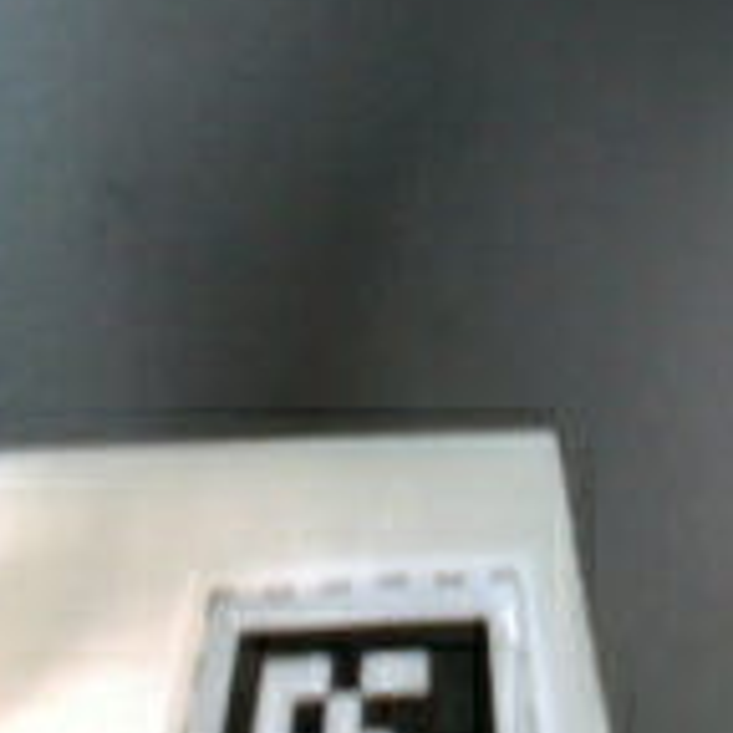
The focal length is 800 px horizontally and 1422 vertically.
(1) Please report the distance between the lens and pixel 567,134. No need to be exact. Tell me briefly.
Solution: It's 12 centimeters away.
(2) Please verify whether the lens is less than 23 centimeters from pixel 379,73.
Solution: yes
(3) What's the camera depth reading for pixel 414,211? No need to be exact. Tell me briefly.
Solution: Estimated at 12 centimeters.
